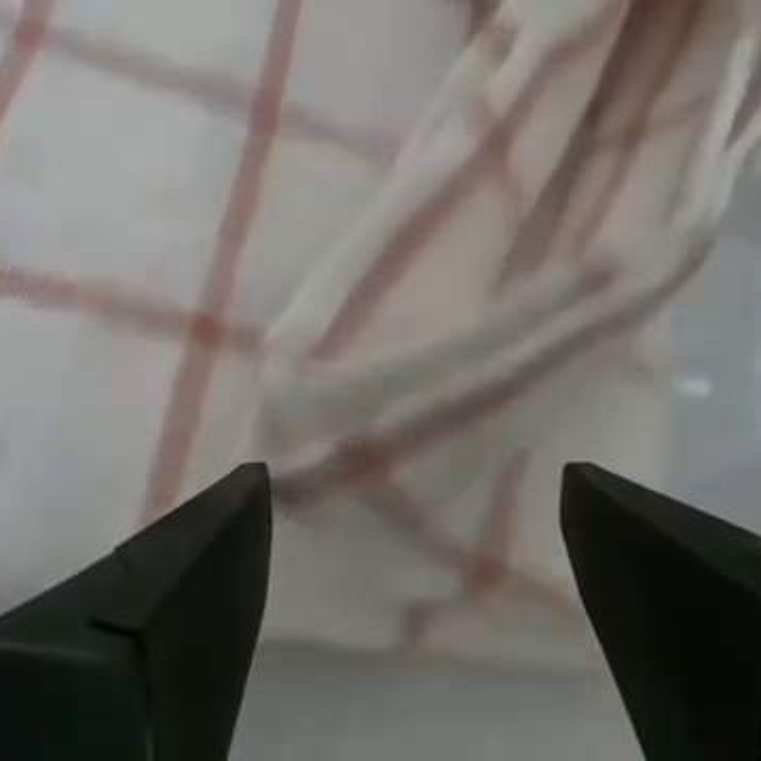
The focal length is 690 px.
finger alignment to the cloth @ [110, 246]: 7 cm left / 3 cm up
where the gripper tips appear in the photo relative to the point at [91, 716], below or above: above
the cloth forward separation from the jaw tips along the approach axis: 6 cm
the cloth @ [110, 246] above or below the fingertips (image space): above
